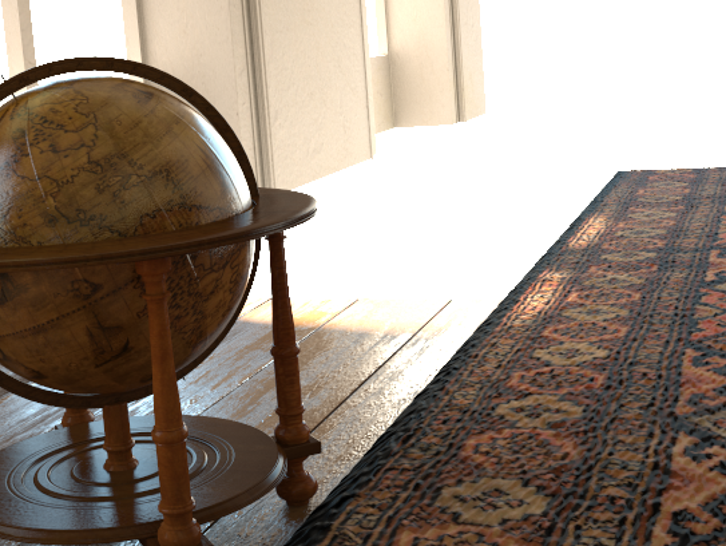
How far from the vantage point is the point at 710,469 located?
3.81 m

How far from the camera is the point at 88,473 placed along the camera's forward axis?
3.44 meters

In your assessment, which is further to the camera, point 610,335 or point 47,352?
point 610,335

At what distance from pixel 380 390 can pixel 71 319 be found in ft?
7.00

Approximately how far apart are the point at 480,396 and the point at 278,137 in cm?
710

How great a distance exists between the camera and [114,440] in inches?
136

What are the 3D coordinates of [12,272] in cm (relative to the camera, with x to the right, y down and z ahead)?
(-88, 0, 294)

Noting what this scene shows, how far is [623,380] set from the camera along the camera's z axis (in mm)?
4749

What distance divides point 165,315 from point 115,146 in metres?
0.46

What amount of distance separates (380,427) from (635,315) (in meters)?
1.84

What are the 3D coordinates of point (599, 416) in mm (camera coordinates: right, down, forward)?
(833, 506, 4353)

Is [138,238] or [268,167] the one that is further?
[268,167]

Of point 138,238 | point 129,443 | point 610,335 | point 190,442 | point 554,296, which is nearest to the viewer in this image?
point 138,238

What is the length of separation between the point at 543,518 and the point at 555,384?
1.30 m

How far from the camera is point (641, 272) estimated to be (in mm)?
6694

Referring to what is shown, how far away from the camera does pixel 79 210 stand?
291cm

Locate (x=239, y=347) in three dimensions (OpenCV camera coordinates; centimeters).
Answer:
(-60, 36, 575)

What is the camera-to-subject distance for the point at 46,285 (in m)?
2.93

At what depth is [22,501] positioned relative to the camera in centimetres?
325

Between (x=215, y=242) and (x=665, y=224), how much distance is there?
5.76 m

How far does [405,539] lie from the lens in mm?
3401

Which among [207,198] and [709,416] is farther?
[709,416]

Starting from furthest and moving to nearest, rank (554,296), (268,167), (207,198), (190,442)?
(268,167), (554,296), (190,442), (207,198)
